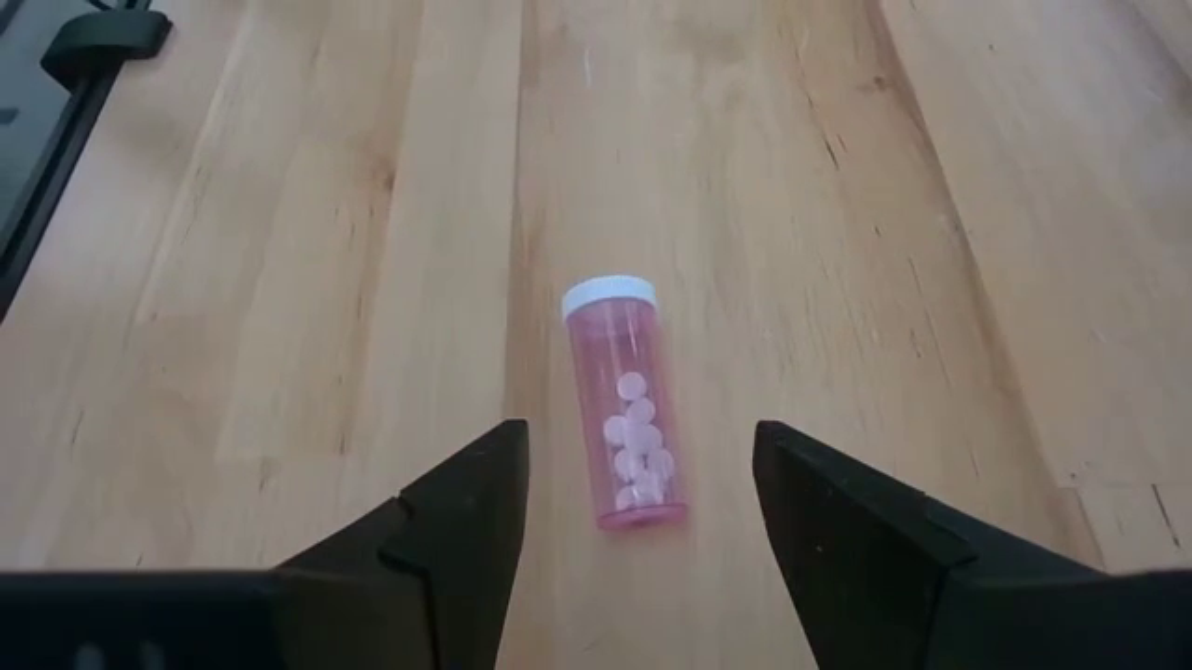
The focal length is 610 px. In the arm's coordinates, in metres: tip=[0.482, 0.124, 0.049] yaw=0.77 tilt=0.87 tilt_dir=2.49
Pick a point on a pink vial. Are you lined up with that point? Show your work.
Pink vial: pixel (626, 428)
Where the gripper would land if lowered vertically: (671, 503)
Gap right in the picture ≈ -0.011 m
Gap up in the picture ≈ 0.020 m
Picture right, in the arm's axes = (cos(yaw), sin(yaw)) = (cos(0.77), sin(0.77)) = (0.718, 0.696)
Picture up, in the arm's axes = (-sin(yaw), cos(yaw)) = (-0.696, 0.718)
Move = gap right · picture right + gap up · picture up = -0.011 · (0.718, 0.696) + 0.020 · (-0.696, 0.718) = (-0.022, 0.007) m
New position = tip + move = (0.482, 0.124) + (-0.022, 0.007) = (0.460, 0.131) m
Length of the move = √((-0.022)² + 0.007²) = 0.023 m
Lined up (within 0.02 m)? 0.023 ≥ 0.02, so no
